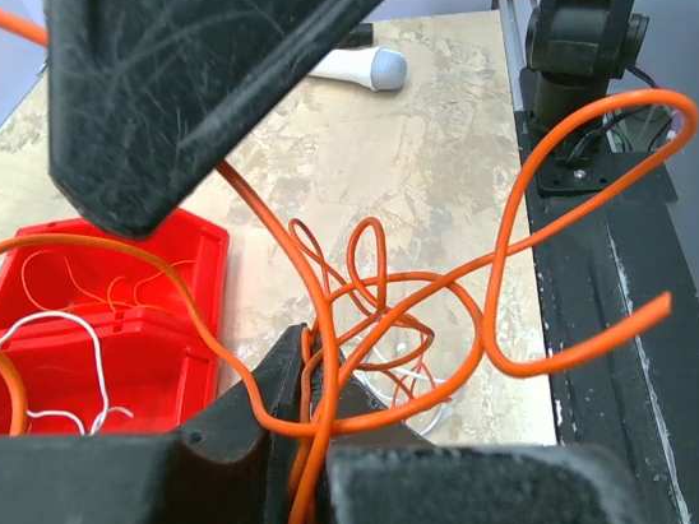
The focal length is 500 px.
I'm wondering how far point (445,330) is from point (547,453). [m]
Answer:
0.373 m
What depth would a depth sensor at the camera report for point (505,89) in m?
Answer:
0.573 m
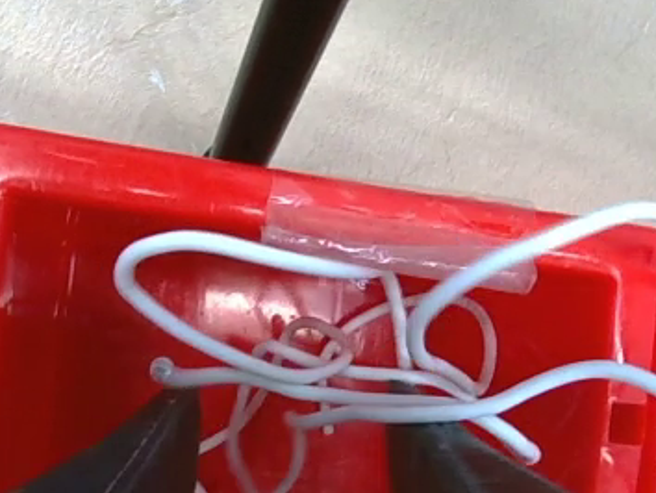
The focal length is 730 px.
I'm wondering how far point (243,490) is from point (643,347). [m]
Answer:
0.106 m
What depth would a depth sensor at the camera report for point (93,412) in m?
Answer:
0.174 m
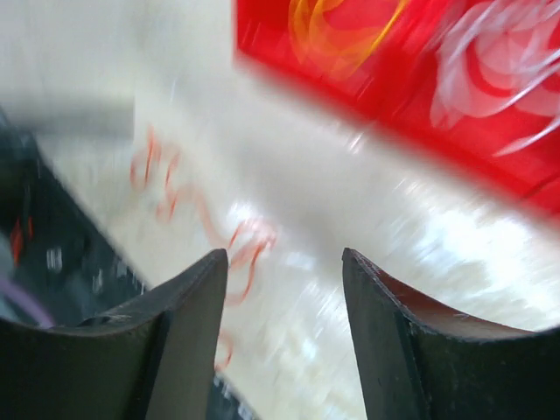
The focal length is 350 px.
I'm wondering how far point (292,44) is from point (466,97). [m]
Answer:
0.142 m
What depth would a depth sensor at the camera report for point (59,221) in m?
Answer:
0.341 m
